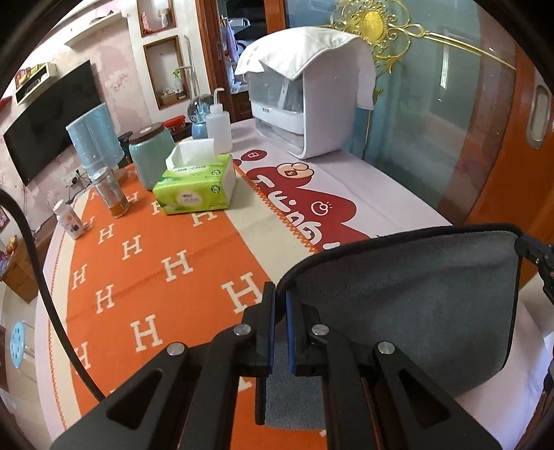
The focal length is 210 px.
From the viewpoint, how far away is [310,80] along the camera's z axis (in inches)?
11.90

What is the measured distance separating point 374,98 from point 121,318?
2.019 feet

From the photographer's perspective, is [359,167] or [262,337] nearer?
[262,337]

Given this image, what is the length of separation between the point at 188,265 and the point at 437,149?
519 millimetres

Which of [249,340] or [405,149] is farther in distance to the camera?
[405,149]

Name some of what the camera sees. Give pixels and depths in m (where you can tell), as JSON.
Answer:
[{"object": "covered white appliance", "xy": [312, 101], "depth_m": 0.337}, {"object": "teal jar", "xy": [150, 157], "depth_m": 0.371}, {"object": "squeeze bottle", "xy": [217, 128], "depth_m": 0.470}, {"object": "orange H-pattern cloth", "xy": [144, 277], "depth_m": 0.278}, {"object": "towel", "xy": [409, 294]}, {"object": "red cartoon", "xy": [312, 205], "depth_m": 0.356}]

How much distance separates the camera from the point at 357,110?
409 millimetres

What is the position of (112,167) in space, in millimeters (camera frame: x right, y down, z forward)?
(-448, -183, 434)

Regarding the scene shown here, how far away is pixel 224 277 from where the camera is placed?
273 millimetres

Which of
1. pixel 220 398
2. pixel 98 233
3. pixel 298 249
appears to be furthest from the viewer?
pixel 98 233

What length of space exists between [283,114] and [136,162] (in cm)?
33.7

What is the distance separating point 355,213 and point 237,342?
31.3 centimetres

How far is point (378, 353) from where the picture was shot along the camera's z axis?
0.197 ft

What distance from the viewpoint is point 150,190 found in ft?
1.45

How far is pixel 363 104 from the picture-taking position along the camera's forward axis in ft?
1.25

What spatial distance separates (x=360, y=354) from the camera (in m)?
0.07

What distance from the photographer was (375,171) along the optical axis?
1.372 feet

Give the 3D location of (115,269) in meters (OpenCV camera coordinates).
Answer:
(-0.279, 0.061, 0.292)
